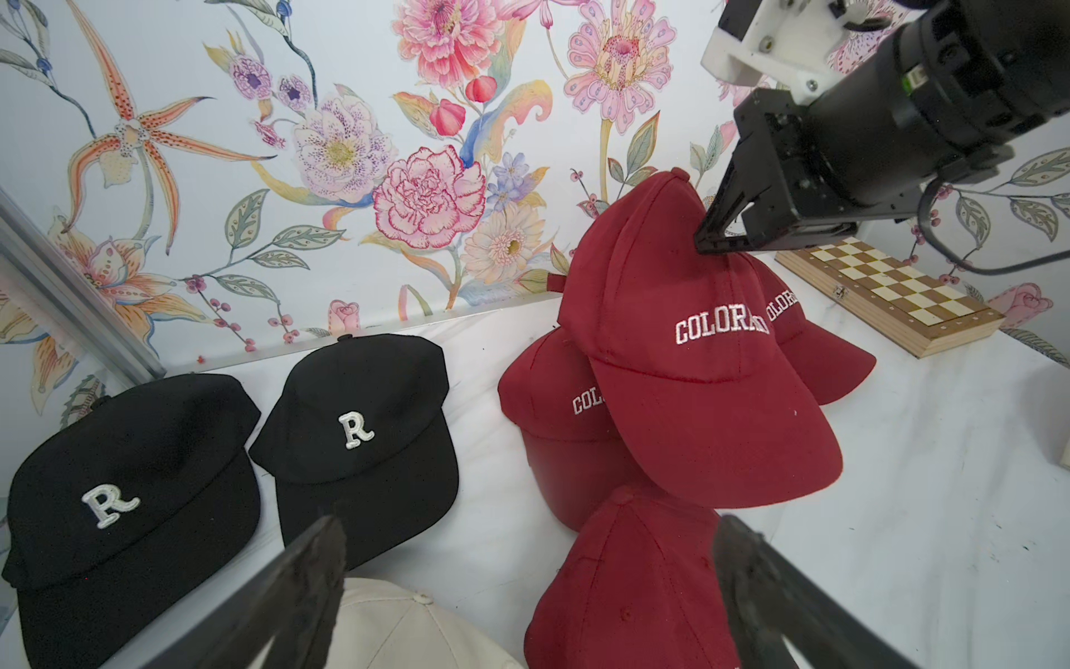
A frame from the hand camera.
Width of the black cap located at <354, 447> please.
20.1 centimeters.

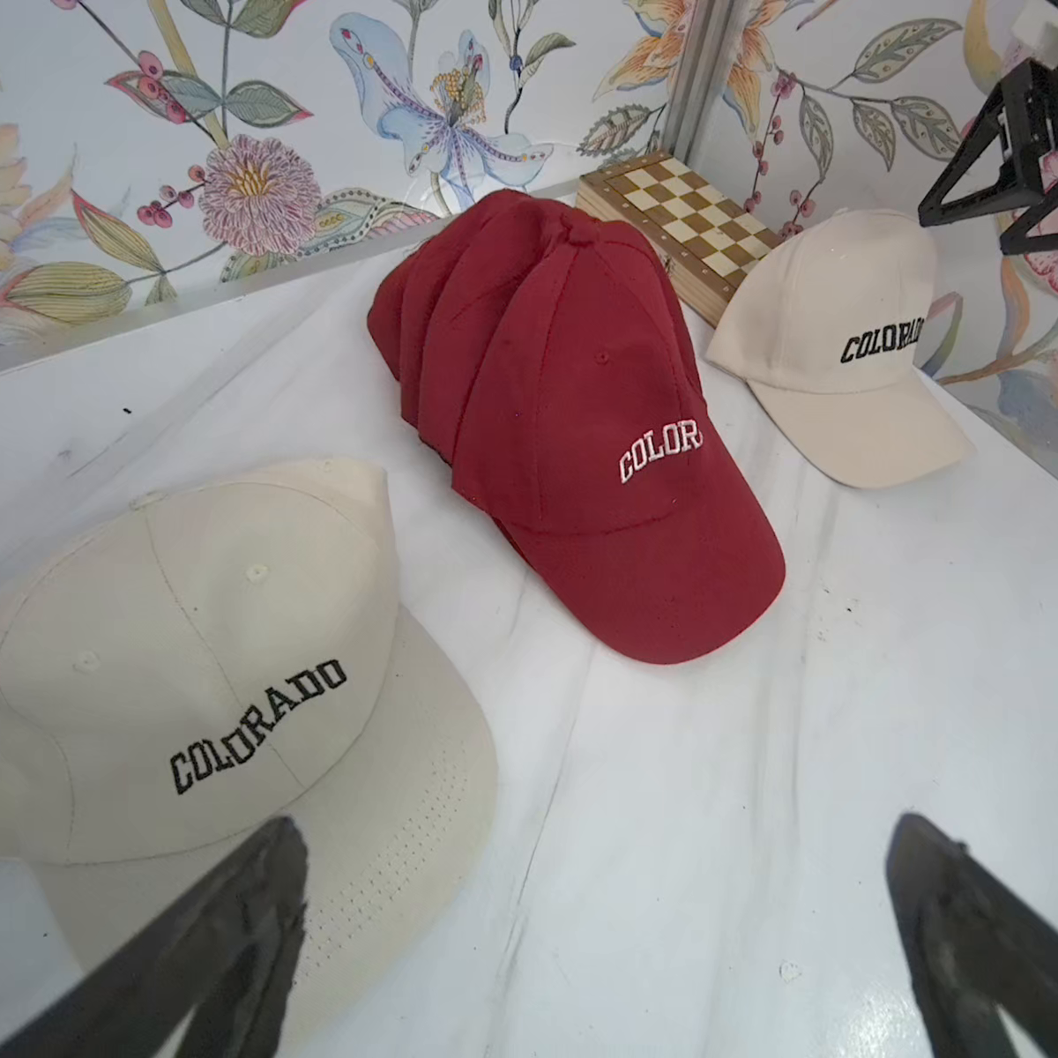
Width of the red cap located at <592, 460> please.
14.1 centimeters.

